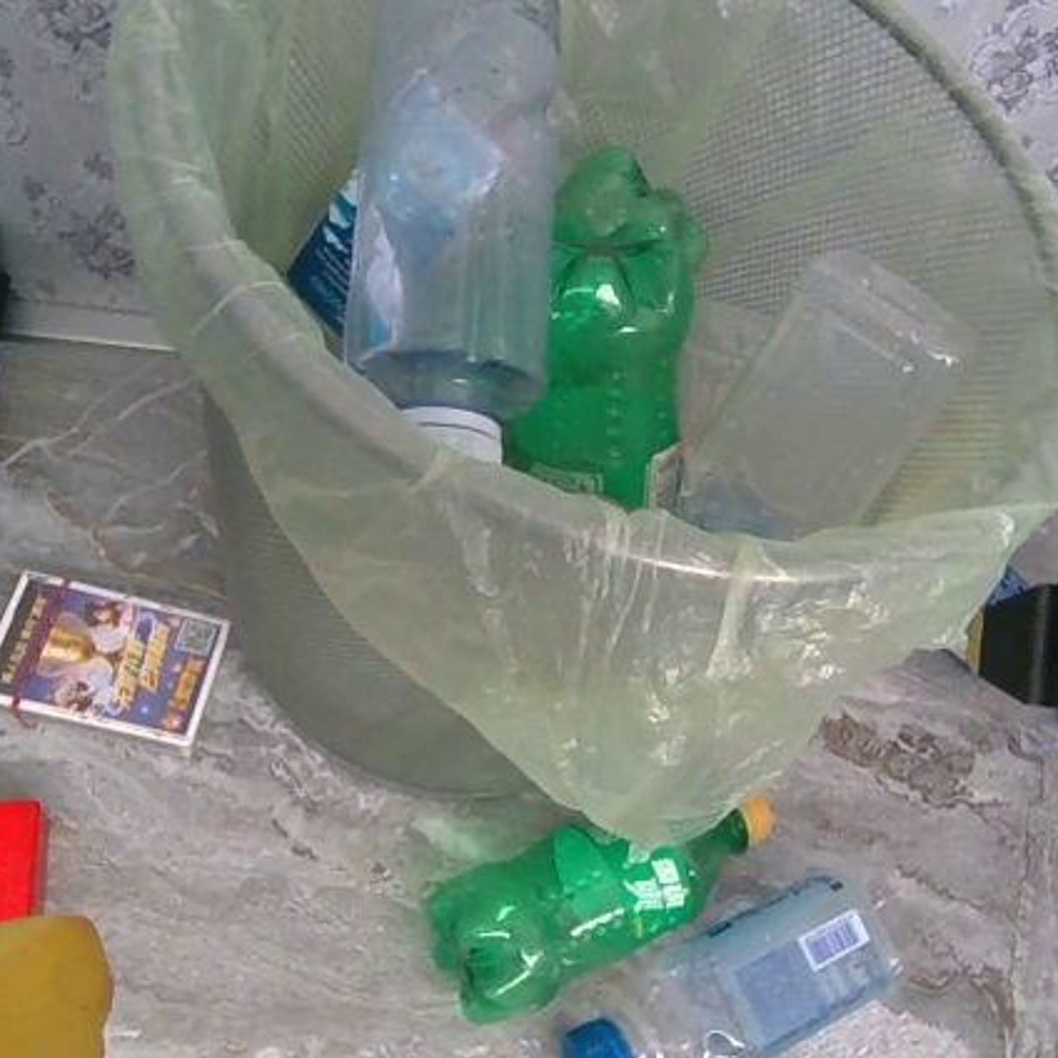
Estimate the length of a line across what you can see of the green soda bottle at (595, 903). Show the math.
True size ≈ 5.8 cm
Opposite edges: (562, 827), (620, 959)
Size in the image = √((620 - 562)² + (959 - 827)²) = 144 px
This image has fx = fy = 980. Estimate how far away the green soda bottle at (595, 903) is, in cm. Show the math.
Depth = focal length × true size / size in the image = 980 × 5.8 / 144 = 39.5 cm
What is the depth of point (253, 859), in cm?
41.4
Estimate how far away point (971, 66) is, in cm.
44.8
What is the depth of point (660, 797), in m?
0.21
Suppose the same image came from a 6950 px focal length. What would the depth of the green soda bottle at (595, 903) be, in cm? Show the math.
Depth = focal length × true size / size in the image = 6950 × 5.8 / 144 = 279.9 cm
